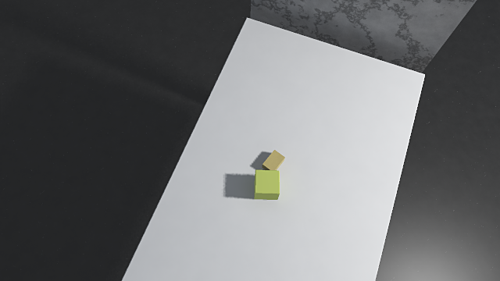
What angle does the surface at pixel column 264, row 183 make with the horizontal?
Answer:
0°
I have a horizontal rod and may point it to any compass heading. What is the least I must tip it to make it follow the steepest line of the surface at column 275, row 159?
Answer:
1°
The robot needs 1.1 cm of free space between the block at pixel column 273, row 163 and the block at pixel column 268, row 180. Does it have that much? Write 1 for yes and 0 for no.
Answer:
0
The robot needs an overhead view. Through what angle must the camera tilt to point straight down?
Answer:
23°
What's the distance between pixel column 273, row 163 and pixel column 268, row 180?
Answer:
7.2 cm
